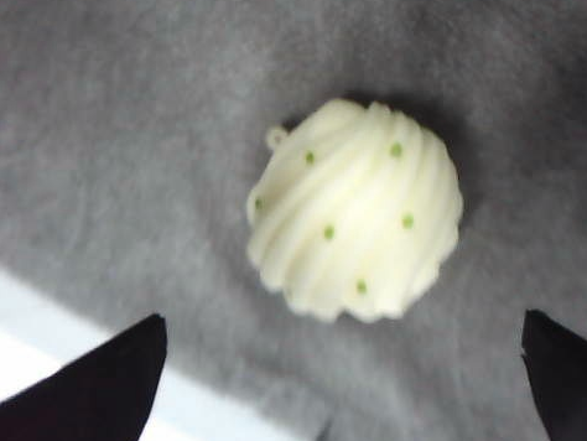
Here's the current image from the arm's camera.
Q1. does pixel (66, 92) exceed 99 mm in distance from the camera
A1. yes

Q2. distance pixel (294, 205) and pixel (155, 43)
A2. 62 mm

Q3. How far away from the viewer does pixel (294, 205) sit?
A3. 139 mm

Q4. What is the true 3D distance from pixel (121, 431) to pixel (332, 307)?
A4. 56 mm

